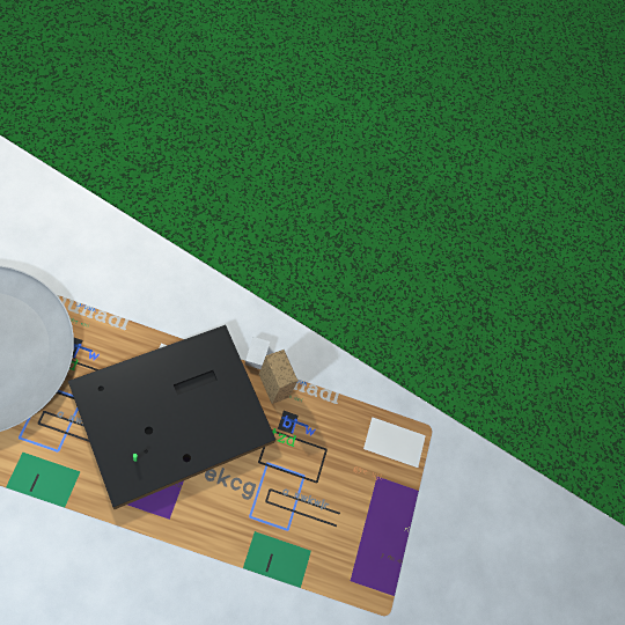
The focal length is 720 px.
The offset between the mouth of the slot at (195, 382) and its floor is 0.007 metres.
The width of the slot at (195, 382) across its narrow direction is 0.014 metres.
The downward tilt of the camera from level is 65°.
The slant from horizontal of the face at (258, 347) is 0°.
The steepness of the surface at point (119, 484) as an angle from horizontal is 0°.
